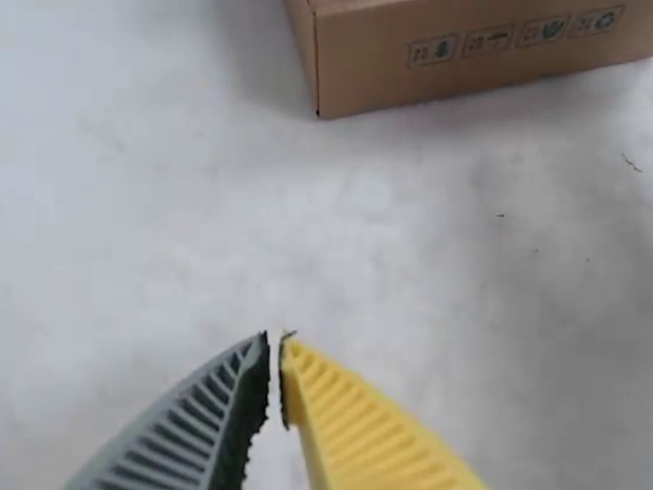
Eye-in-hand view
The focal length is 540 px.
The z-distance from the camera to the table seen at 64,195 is 22.1cm.
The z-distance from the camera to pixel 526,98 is 24.1cm.
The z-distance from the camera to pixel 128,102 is 24.5cm.
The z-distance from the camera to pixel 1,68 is 25.8cm.
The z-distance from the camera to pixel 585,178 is 22.0cm.
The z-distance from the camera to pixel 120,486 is 8.2cm.
